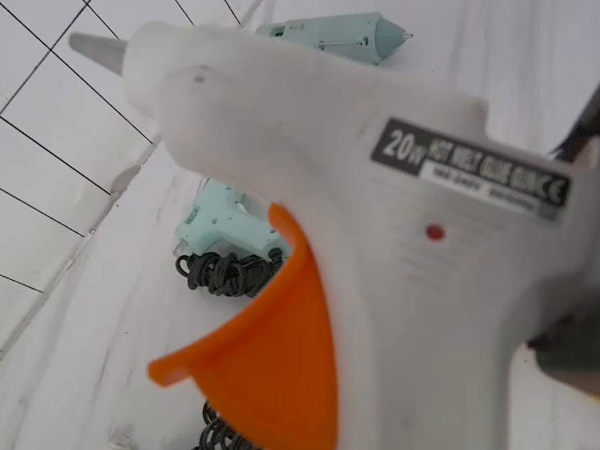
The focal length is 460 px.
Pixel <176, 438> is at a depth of 36 centimetres.
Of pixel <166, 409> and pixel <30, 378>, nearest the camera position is pixel <166, 409>.
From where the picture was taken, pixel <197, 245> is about 41 centimetres away.
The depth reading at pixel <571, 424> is 27 centimetres.
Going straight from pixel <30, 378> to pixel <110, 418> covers 12 centimetres.
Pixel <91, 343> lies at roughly 43 centimetres from the camera.
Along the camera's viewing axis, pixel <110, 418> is 39 centimetres out.
